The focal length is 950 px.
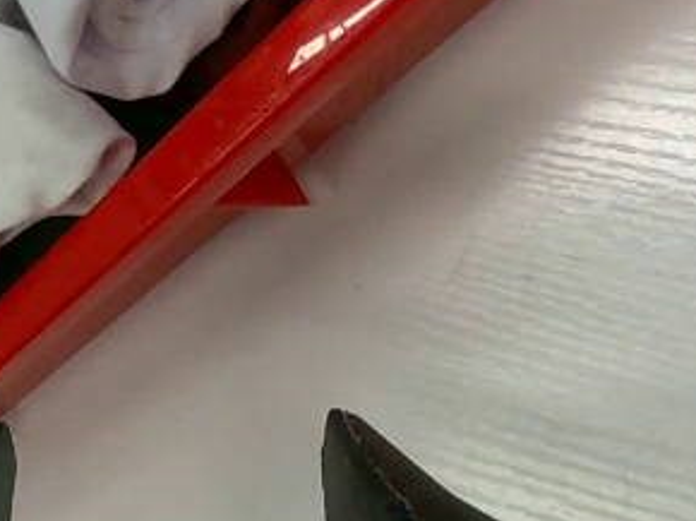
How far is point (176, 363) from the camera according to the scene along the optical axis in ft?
0.94

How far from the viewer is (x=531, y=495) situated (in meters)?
0.24

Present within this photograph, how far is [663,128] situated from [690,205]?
0.02 meters

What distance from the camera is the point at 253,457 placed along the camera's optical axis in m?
0.28

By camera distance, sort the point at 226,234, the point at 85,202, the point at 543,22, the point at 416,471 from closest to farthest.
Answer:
the point at 416,471, the point at 85,202, the point at 543,22, the point at 226,234

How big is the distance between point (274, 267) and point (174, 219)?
3.06 inches

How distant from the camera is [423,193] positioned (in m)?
0.25

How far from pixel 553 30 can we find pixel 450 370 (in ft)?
0.28

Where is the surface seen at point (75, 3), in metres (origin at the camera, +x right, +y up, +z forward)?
(-0.052, 0.049, 0.180)

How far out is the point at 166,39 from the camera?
0.653 feet

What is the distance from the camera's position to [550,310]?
23.5 cm

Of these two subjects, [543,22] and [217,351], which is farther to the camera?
[217,351]

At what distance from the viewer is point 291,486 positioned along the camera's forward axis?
26.9cm

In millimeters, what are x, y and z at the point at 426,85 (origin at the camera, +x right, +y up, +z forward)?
(19, 44, 248)

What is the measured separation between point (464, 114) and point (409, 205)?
26 millimetres

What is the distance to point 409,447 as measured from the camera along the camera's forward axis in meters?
0.25

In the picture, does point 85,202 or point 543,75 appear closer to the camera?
point 85,202

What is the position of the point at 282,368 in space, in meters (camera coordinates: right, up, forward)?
(-0.019, -0.031, 0.270)

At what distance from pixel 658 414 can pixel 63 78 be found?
151 millimetres

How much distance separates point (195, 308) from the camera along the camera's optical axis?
0.930 feet

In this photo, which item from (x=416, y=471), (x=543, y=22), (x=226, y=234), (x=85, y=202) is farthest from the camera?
(x=226, y=234)

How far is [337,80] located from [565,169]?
7.5cm
